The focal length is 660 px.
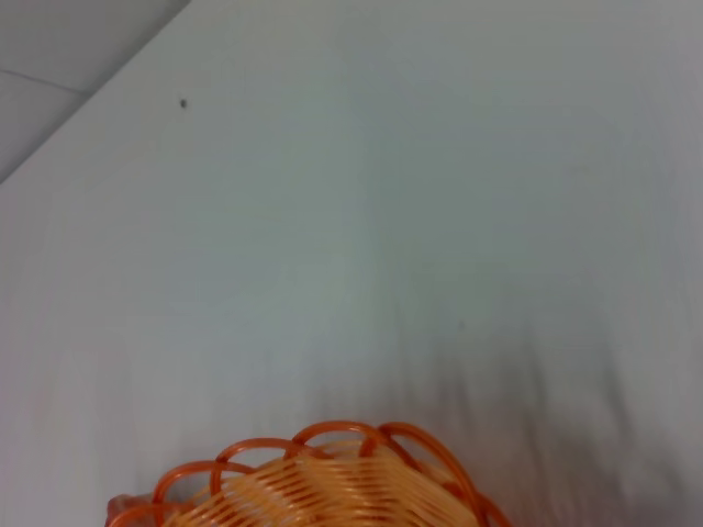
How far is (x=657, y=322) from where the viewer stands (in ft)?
0.635

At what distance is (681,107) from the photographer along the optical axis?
19.6 cm

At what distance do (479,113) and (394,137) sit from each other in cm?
4.1

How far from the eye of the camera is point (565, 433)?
8.27 inches

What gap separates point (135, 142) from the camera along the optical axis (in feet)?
1.395

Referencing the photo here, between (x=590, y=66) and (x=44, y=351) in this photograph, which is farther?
(x=44, y=351)

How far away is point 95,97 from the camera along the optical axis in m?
0.472

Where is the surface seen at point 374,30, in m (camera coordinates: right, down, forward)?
(0.006, -0.101, 0.288)

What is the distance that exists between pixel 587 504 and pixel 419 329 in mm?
84

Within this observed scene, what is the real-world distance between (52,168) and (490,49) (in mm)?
388

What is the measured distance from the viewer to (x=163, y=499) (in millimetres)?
345

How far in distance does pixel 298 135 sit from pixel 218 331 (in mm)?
109

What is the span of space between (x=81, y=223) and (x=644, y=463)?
398mm

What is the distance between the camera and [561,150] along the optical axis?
220mm

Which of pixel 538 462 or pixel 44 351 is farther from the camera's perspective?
pixel 44 351

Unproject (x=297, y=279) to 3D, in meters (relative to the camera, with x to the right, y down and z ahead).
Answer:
(-0.028, 0.007, 0.306)

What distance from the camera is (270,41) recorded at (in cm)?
33.9

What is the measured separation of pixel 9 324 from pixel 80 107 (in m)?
0.187

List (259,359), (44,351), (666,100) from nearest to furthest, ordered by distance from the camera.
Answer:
(666,100), (259,359), (44,351)

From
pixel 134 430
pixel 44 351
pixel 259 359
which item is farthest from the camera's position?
pixel 44 351

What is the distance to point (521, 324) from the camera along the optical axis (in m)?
0.225

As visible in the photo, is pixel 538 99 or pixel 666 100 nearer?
pixel 666 100

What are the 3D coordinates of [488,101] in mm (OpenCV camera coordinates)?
(47, -59, 243)
